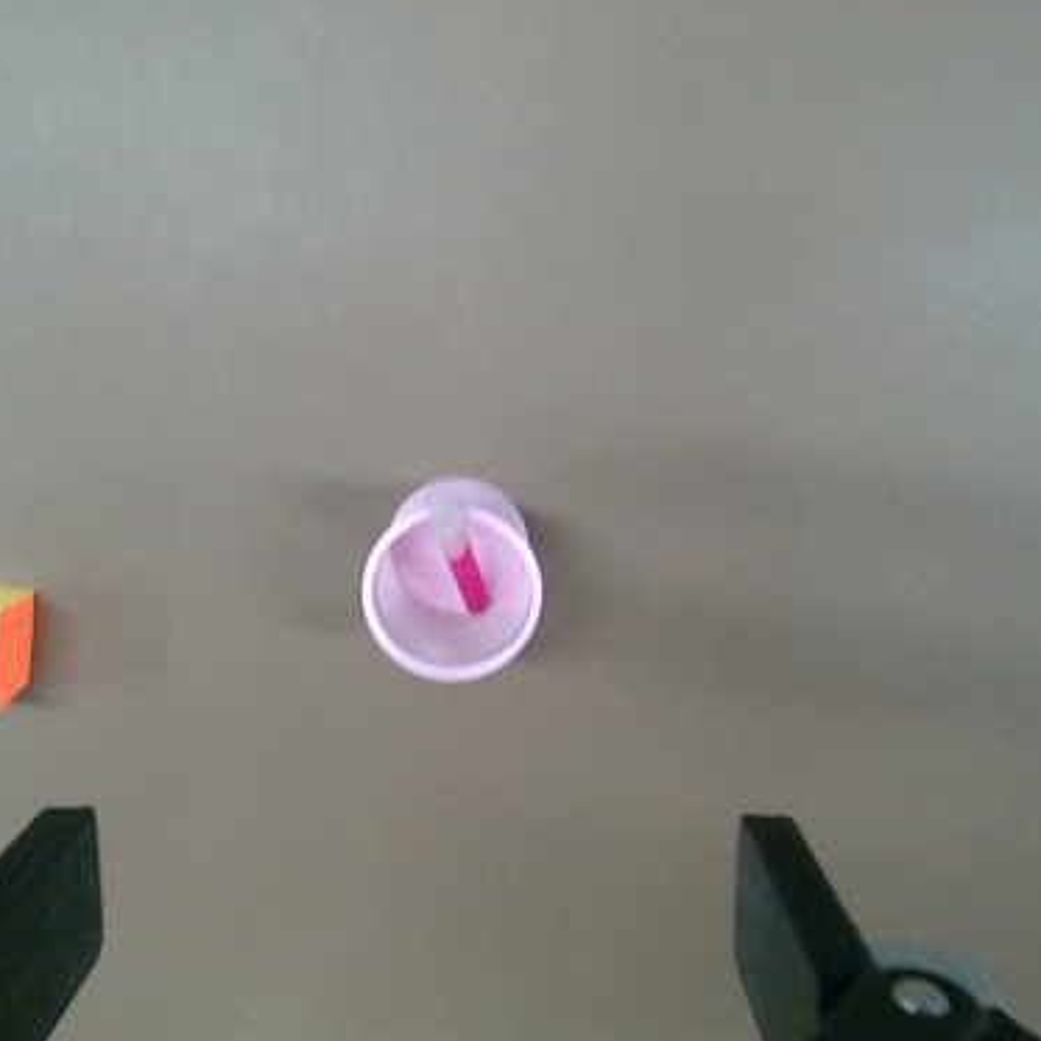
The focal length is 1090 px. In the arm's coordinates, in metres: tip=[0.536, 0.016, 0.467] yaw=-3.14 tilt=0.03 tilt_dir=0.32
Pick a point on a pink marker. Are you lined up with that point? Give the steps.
Pink marker: at (439, 509)
Going straight down, the gripper lands at: (493, 515)
Gap right in the image: about -0.026 m
Gap up in the image: about 0.006 m
Image right, in the arm's axes = (cos(yaw), sin(yaw)) = (cos(-3.14), sin(-3.14)) = (-1.000, -0.002)
Image up, in the arm's axes = (-sin(yaw), cos(yaw)) = (0.002, -1.000)
Move = gap right * image right + gap up * image up = -0.026 * (-1.000, -0.002) + 0.006 * (0.002, -1.000) = (0.026, -0.006) m
New position = tip + move = (0.536, 0.016) + (0.026, -0.006) = (0.562, 0.010) m
Distance to move = sqrt(0.026^2 + (-0.006)^2) = 0.027 m
Lined up (within 0.02 m)? 0.027 >= 0.02, so no
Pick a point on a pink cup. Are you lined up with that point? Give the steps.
Pink cup: at (414, 612)
Going straight down, the gripper lands at: (493, 515)
Gap right in the image: about -0.046 m
Gap up in the image: about -0.060 m
Image right, in the arm's axes = (cos(yaw), sin(yaw)) = (cos(-3.14), sin(-3.14)) = (-1.000, -0.002)
Image up, in the arm's axes = (-sin(yaw), cos(yaw)) = (0.002, -1.000)
Move = gap right * image right + gap up * image up = -0.046 * (-1.000, -0.002) + (-0.060) * (0.002, -1.000) = (0.046, 0.060) m
New position = tip + move = (0.536, 0.016) + (0.046, 0.060) = (0.582, 0.076) m
Distance to move = sqrt(0.046^2 + 0.060^2) = 0.076 m
Lined up (within 0.02 m)? 0.076 >= 0.02, so no
